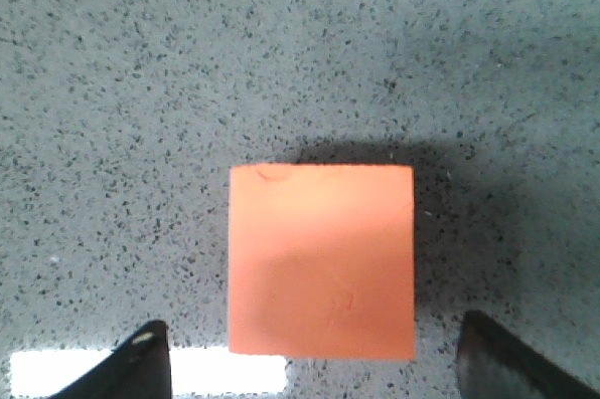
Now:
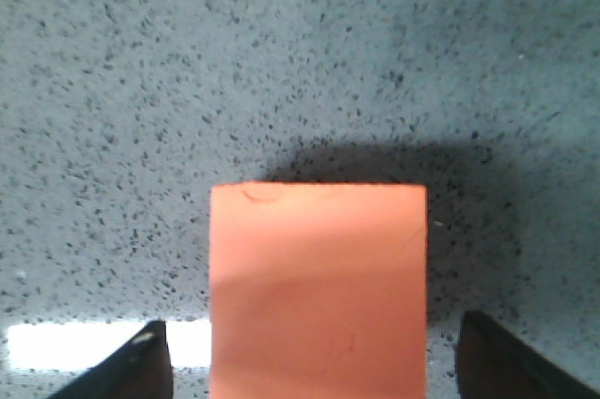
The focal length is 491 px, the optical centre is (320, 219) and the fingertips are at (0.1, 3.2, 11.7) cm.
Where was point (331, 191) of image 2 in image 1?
[332, 170]
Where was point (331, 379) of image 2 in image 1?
[332, 332]
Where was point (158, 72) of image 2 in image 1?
[180, 80]
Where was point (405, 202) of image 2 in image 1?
[395, 179]
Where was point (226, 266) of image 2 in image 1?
[242, 237]
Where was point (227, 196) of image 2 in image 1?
[243, 175]
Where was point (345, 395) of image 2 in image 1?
[344, 345]
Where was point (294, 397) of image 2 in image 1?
[301, 347]
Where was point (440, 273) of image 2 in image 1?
[431, 258]
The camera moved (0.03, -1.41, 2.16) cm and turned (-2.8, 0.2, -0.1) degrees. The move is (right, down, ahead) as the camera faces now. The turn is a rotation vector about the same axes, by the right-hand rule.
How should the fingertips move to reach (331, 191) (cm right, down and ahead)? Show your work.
In image 1: (332, 170)
Lens distortion: small
Corrected for the turn = (332, 170) rotated by (2.8, -0.2, 0.1) degrees = (330, 146)
Disparity in y = 146 - 191 = -45 px
Pixels from centre = 146 - 219 = -73 px
Depth = (focal length × move down - pixels from centre × move ahead) / disparity = (491 × (-1.41) - (-73) × 2.16) / (-45) = (-692.31 - (-157.68)) / (-45) = -534.63 / (-45) = 11.9 cm
Right of the camera = (x - centre x) × depth / focal length = (331 - 320) × 11.9 / 491 = 0.3 cm
Down from the camera = (y - centre y) × depth / focal length = (191 - 219) × 11.9 / 491 = -0.7 cm
Offset = (right, down, depth) - fingertips = (0.3, -0.7, 11.9) - (0.1, 3.2, 11.7) = (0.2, -3.9, 0.2) cm
If I closed now, would that point be between the fingertips? no
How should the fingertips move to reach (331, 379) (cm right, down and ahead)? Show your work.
In image 1: (332, 332)
Lens distortion: small
Corrected for the turn = (332, 332) rotated by (2.8, -0.2, 0.1) degrees = (330, 307)
Disparity in y = 307 - 379 = -72 px
Pixels from centre = 307 - 219 = 88 px
Depth = (focal length × move down - pixels from centre × move ahead) / disparity = (491 × (-1.41) - 88 × 2.16) / (-72) = (-692.31 - 190.08) / (-72) = -882.39 / (-72) = 12.3 cm
Right of the camera = (x - centre x) × depth / focal length = (331 - 320) × 12.3 / 491 = 0.3 cm
Down from the camera = (y - centre y) × depth / focal length = (379 - 219) × 12.3 / 491 = 4.0 cm
Offset = (right, down, depth) - fingertips = (0.3, 4.0, 12.3) - (0.1, 3.2, 11.7) = (0.2, 0.8, 0.6) cm
If I closed now, would that point be between the fingertips? yes
